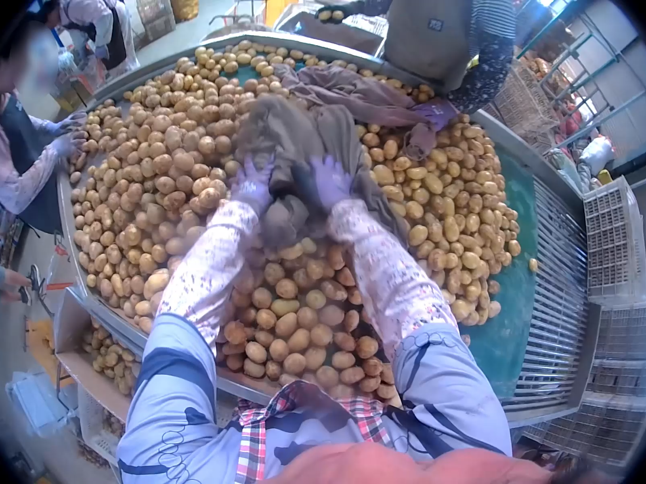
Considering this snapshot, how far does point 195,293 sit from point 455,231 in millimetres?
534

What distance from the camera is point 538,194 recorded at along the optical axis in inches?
26.95

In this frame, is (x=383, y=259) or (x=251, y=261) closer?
(x=383, y=259)

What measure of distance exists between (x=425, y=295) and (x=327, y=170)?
1.038ft

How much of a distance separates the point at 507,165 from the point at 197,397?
3.330ft

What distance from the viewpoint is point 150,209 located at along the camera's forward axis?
45.8 cm

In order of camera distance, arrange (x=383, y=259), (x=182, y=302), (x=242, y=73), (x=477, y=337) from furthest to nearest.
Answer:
(x=242, y=73), (x=477, y=337), (x=383, y=259), (x=182, y=302)

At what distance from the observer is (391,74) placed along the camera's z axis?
2.125 feet

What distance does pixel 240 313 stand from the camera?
0.468m

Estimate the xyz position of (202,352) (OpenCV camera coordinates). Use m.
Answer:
(-0.128, 0.117, 0.222)

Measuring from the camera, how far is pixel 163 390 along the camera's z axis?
158 mm

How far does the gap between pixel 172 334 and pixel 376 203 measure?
18.54 inches

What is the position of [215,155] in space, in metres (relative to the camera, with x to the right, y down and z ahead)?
(-0.259, -0.210, 0.536)

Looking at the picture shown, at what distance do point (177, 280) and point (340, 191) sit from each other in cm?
32.0

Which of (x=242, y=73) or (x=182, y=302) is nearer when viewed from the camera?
(x=182, y=302)

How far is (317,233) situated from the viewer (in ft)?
1.640

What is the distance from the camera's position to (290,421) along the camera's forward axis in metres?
0.244

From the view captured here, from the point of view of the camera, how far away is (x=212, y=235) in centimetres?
34.1

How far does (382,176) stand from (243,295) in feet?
1.341

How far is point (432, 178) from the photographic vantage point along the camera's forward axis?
0.548m

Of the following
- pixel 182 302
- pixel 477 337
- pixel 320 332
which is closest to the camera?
pixel 182 302

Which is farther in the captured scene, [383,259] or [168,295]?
[383,259]

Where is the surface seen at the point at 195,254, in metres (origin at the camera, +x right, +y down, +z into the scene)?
(-0.175, 0.017, 0.310)
